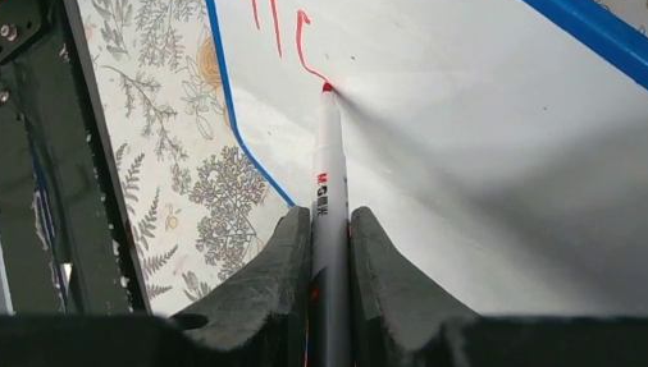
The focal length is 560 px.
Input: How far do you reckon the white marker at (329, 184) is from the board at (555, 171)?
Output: 5.5 cm
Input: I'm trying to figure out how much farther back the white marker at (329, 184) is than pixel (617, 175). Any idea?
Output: 3.7 cm
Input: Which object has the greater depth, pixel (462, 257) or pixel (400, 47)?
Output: pixel (462, 257)
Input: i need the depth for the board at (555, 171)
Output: 12.3 cm
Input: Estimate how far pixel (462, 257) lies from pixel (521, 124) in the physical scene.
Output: 7.3 cm
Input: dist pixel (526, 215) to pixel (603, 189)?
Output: 2.9 cm
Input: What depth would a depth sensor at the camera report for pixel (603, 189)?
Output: 11.4 cm
